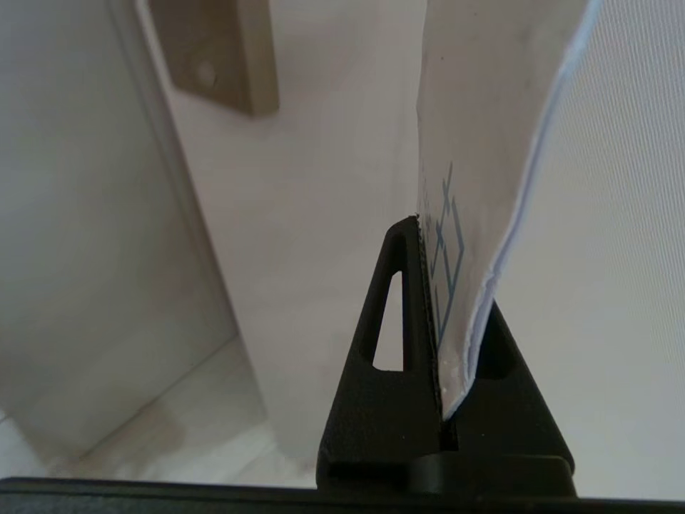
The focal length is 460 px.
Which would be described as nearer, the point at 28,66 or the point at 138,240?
the point at 28,66

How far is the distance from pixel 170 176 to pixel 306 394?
0.430m

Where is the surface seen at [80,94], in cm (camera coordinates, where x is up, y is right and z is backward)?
(20.8, -33.3, -61.0)

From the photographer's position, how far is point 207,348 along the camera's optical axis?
3.526 ft

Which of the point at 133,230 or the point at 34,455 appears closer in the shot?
the point at 133,230

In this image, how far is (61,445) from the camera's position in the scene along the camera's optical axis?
2.959 ft

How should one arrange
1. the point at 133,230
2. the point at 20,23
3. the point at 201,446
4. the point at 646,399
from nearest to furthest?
the point at 646,399 < the point at 20,23 < the point at 133,230 < the point at 201,446

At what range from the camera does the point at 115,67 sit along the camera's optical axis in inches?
24.57

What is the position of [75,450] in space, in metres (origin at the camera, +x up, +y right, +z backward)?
(-0.379, -0.523, -0.934)

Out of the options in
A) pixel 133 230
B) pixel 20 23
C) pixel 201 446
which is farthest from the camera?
pixel 201 446

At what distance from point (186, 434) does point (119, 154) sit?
599 millimetres

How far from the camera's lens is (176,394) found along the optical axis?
3.423ft

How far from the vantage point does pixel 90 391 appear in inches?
34.68

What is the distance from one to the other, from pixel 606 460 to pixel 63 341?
2.632 feet

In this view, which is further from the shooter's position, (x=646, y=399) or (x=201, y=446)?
(x=201, y=446)

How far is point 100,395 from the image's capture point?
0.905 metres

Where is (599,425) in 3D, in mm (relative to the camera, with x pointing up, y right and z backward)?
(-101, 153, -260)

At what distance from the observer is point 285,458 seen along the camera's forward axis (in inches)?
35.36

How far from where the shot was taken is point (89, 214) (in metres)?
0.704

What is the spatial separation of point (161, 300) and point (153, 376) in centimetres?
19.9

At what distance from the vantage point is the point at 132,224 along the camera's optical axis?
2.506 feet

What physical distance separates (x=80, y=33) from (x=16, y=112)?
121 mm

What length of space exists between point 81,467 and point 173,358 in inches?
10.98
